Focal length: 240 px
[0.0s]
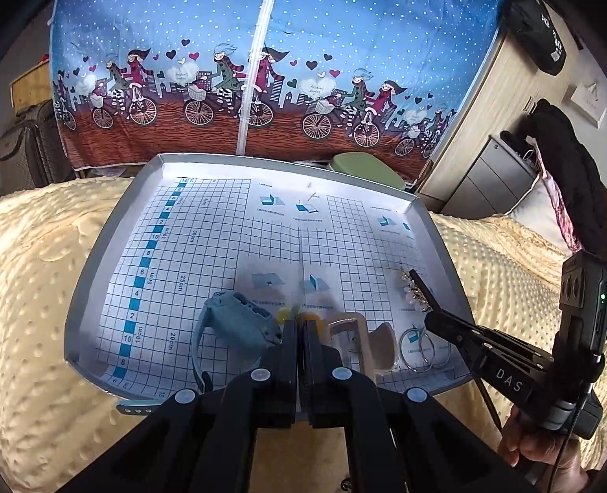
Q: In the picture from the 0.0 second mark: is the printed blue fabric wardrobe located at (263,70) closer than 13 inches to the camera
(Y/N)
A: N
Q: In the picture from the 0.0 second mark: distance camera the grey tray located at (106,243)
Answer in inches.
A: In camera coordinates, the grey tray located at (106,243) has a depth of 6.3 inches.
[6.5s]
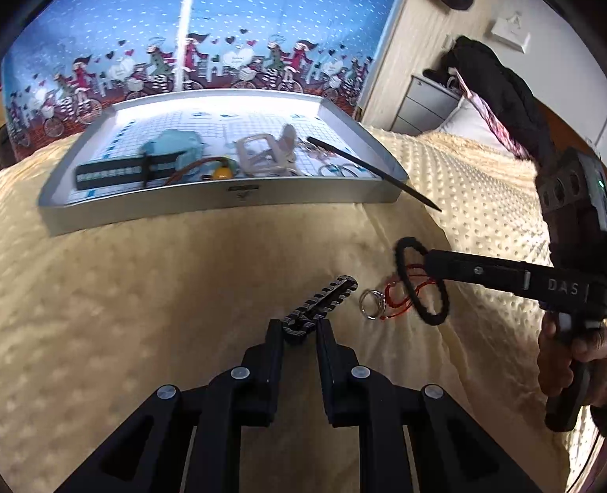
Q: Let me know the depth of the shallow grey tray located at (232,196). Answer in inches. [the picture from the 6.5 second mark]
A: The distance between the lens and the shallow grey tray located at (232,196) is 6.7 inches.
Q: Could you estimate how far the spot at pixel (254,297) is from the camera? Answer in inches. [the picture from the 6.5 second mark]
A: The image puts the spot at pixel (254,297) at a depth of 5.5 inches.
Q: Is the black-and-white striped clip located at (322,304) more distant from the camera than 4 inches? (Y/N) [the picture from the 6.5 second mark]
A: Y
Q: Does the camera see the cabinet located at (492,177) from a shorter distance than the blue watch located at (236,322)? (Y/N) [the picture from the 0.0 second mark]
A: N
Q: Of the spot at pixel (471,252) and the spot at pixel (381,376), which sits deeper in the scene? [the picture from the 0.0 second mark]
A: Looking at the spot at pixel (471,252) and the spot at pixel (381,376), the one further back is the spot at pixel (471,252).
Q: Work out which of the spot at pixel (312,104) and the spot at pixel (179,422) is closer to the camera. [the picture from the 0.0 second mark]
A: Weighing the spot at pixel (312,104) against the spot at pixel (179,422) for camera distance, the nearer is the spot at pixel (179,422).
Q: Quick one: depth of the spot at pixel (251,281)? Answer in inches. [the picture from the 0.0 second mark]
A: The camera is separated from the spot at pixel (251,281) by 7.8 inches.
